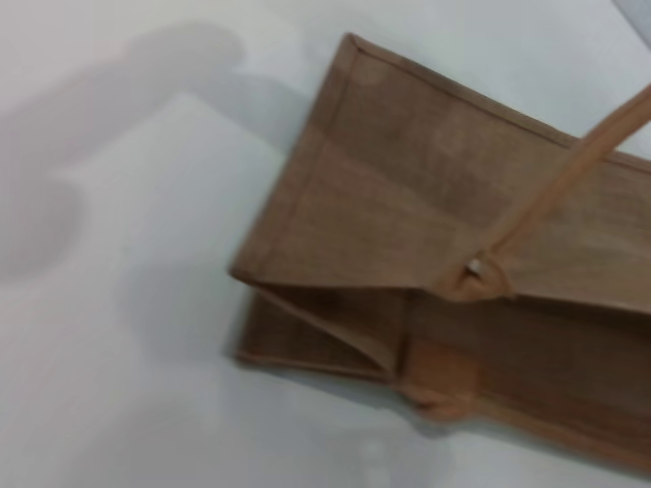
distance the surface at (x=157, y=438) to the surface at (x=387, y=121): 9.7 in.
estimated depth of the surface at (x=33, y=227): 12.7 in.
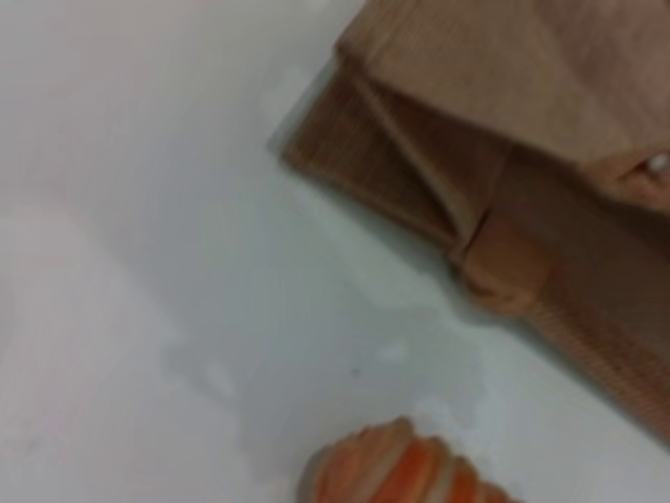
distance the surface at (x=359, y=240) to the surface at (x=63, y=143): 4.3 in.
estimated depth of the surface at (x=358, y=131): 9.7 in.
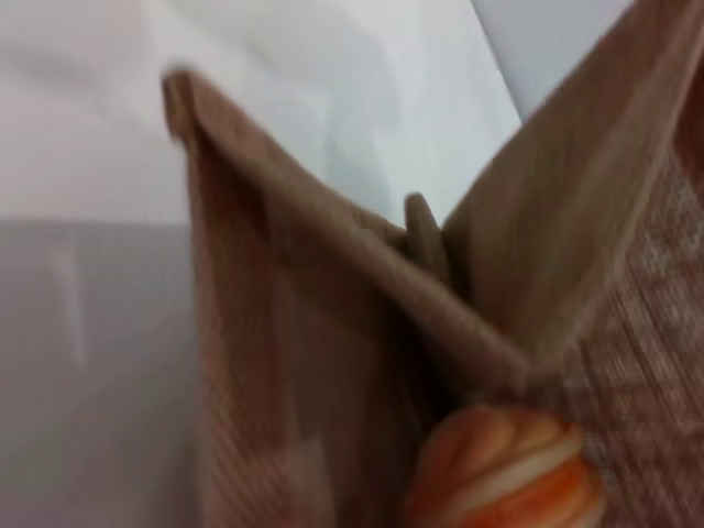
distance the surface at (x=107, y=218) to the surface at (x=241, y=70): 3.6 in.
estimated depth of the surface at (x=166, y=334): 7.2 in.
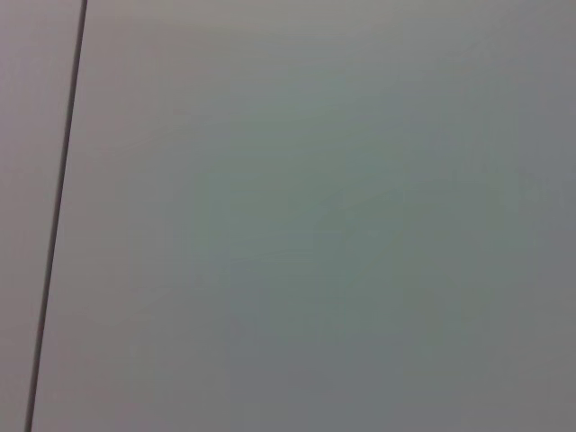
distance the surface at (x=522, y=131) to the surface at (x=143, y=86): 11.0 in.
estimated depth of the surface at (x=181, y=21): 15.6 in.
